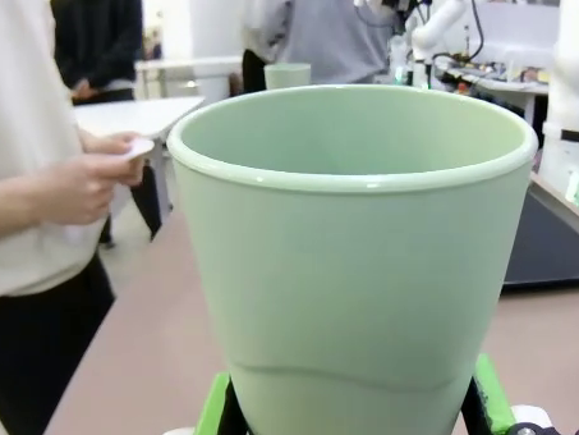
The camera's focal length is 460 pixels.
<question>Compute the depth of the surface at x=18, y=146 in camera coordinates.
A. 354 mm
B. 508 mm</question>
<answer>B</answer>
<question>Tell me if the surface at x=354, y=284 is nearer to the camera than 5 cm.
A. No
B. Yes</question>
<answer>A</answer>
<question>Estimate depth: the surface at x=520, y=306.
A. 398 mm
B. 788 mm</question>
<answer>A</answer>
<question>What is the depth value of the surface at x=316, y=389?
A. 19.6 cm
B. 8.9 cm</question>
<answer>B</answer>
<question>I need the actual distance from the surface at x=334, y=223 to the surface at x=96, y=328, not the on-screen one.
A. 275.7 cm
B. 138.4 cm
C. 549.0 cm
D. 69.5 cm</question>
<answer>D</answer>
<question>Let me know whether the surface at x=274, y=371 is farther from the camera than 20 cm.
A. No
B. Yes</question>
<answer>A</answer>
